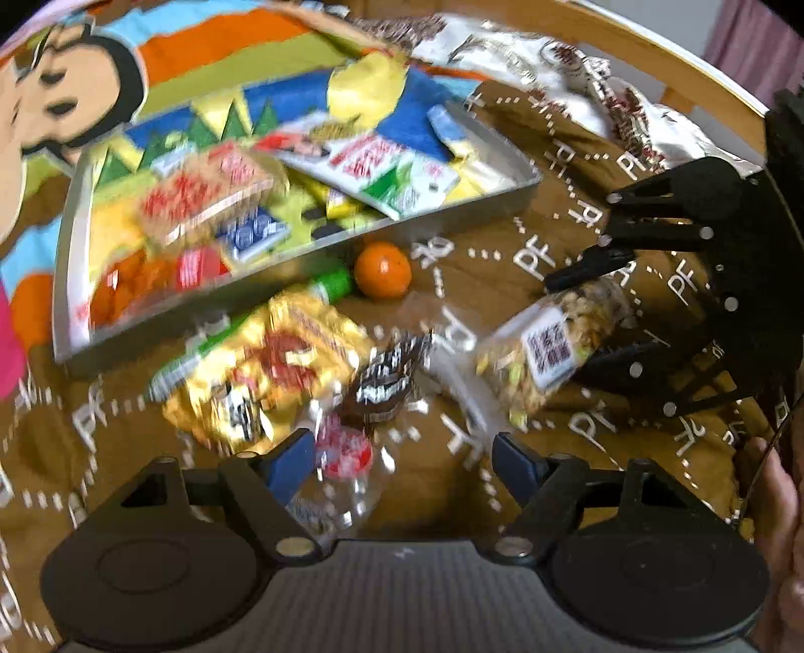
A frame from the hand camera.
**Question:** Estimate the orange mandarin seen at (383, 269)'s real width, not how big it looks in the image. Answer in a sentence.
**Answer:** The real-world width of the orange mandarin seen at (383, 269) is close to 0.033 m.

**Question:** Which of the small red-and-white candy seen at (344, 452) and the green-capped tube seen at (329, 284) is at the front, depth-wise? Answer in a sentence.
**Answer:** Of the green-capped tube seen at (329, 284) and the small red-and-white candy seen at (344, 452), the one nearer the lens is the small red-and-white candy.

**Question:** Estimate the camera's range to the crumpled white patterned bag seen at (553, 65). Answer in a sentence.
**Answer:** The depth of the crumpled white patterned bag seen at (553, 65) is 0.353 m.

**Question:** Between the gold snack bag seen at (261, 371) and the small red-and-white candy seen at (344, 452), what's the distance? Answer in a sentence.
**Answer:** A straight line from the gold snack bag seen at (261, 371) to the small red-and-white candy seen at (344, 452) would be 0.055 m long.

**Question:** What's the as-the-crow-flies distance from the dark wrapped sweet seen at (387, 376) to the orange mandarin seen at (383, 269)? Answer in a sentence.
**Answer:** The real-world distance between the dark wrapped sweet seen at (387, 376) and the orange mandarin seen at (383, 269) is approximately 0.070 m.

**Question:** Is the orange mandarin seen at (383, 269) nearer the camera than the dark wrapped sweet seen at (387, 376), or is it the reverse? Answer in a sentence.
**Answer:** Out of the orange mandarin seen at (383, 269) and the dark wrapped sweet seen at (387, 376), closest to the camera is the dark wrapped sweet.

